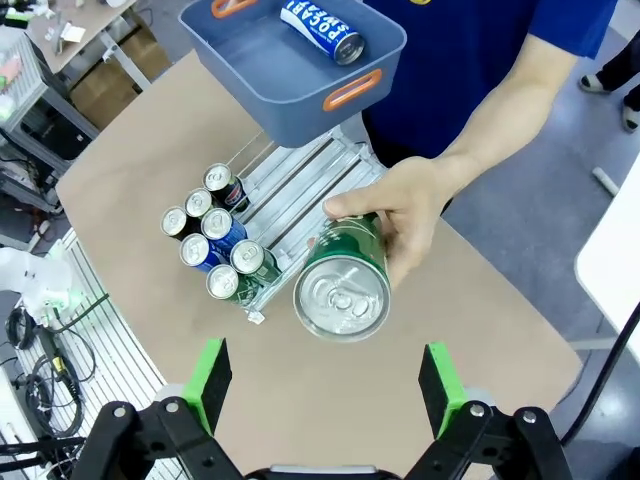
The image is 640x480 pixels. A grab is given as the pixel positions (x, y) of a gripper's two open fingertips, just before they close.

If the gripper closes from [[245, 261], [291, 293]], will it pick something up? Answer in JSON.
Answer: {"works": false, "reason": "finger_hits_object"}

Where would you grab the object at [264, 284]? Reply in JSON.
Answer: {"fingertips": [[228, 260], [240, 308]]}

